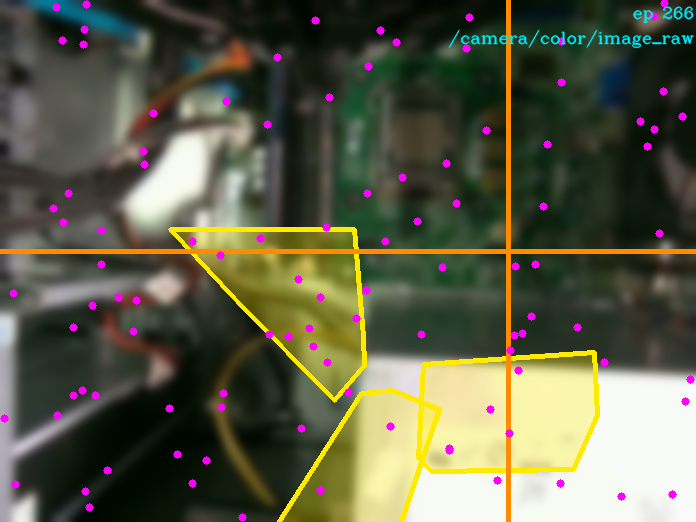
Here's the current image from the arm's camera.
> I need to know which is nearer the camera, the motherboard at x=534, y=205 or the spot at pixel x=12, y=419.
the spot at pixel x=12, y=419
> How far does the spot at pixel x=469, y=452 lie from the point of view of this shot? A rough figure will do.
13 cm
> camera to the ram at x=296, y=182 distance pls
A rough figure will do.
26 cm
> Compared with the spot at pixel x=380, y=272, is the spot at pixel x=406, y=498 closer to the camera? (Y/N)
Y
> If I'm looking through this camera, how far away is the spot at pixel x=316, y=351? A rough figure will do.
28 cm
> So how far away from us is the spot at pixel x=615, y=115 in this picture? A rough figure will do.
25 cm
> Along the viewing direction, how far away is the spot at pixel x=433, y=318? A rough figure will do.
20 cm
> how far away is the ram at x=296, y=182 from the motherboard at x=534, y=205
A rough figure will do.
14 cm
